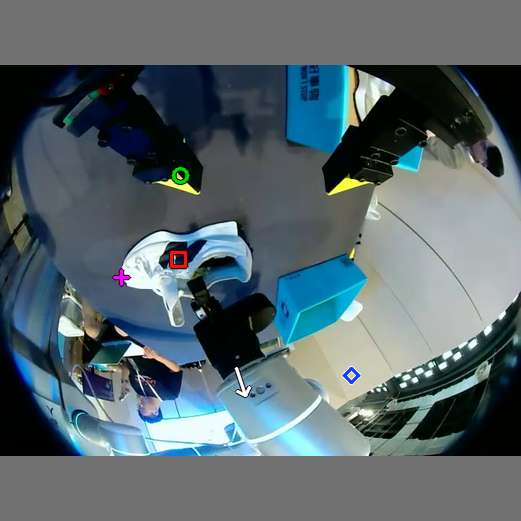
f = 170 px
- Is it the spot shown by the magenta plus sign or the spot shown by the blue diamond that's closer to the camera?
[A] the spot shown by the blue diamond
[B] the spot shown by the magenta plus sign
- B
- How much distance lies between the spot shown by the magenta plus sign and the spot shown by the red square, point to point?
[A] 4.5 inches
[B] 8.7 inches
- B
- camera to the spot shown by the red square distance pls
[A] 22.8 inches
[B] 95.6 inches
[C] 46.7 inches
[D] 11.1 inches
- D
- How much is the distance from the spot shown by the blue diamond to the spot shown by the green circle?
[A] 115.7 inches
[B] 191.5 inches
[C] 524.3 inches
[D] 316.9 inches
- A
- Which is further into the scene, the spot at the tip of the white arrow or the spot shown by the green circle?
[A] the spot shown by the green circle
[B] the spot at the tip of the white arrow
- B
